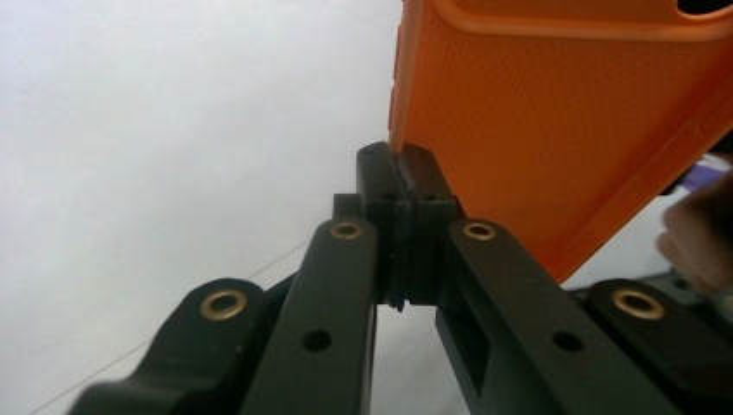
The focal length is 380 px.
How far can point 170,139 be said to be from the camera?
0.243m

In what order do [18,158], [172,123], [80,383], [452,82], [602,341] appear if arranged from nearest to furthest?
[602,341] < [452,82] < [80,383] < [18,158] < [172,123]

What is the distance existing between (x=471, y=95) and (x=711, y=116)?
0.072m

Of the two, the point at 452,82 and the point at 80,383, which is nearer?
the point at 452,82

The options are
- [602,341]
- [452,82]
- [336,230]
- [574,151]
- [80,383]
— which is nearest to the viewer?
[602,341]

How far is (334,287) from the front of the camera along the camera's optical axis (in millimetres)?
63

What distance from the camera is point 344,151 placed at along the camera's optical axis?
284mm

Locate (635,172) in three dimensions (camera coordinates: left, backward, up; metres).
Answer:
(-0.098, -0.135, 0.013)

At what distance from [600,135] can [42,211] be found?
0.259 metres

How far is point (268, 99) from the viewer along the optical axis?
0.288m

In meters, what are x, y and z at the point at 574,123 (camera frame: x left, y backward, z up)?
(-0.066, -0.117, 0.026)

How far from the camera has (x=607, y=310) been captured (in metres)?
0.060

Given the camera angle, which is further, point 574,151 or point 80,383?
point 80,383

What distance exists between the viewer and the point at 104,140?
0.746 ft

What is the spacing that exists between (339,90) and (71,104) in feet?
0.614

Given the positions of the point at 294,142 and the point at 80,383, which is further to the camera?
the point at 294,142

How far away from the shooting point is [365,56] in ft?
1.167

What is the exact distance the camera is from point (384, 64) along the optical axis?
0.358 metres

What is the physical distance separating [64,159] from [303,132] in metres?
0.146

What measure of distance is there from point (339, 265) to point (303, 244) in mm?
167

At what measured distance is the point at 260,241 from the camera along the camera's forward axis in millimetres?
225

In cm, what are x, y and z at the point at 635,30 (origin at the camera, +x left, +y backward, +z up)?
(-6.9, -9.5, 4.5)

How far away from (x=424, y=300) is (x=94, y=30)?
0.315 metres
